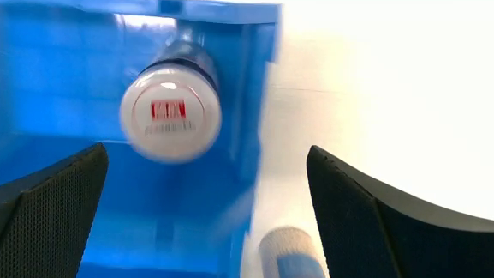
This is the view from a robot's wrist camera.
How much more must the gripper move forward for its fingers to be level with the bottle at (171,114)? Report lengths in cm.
Looks like 6.1 centimetres.
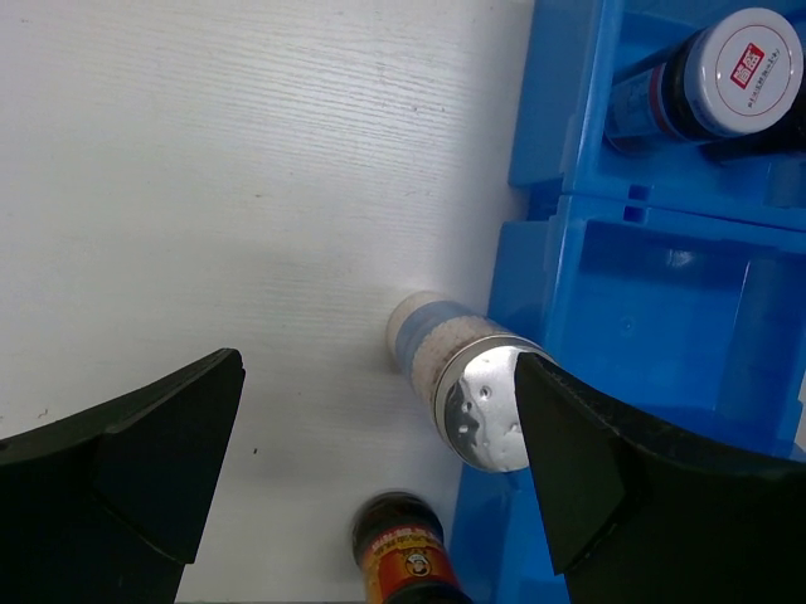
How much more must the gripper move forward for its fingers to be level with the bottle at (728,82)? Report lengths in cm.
Looks like 16.8 centimetres.
